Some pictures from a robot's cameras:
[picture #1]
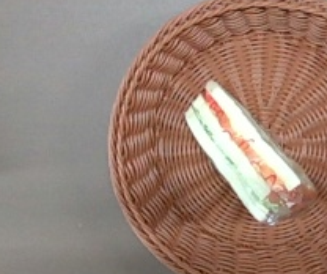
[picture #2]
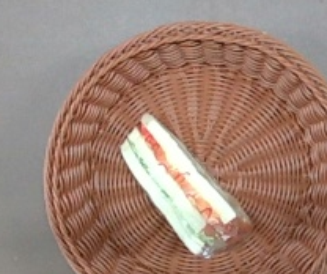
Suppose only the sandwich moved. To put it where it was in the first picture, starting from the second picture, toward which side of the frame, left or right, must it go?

Right

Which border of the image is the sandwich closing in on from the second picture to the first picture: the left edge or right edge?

Right edge

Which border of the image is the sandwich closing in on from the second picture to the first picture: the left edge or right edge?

Right edge

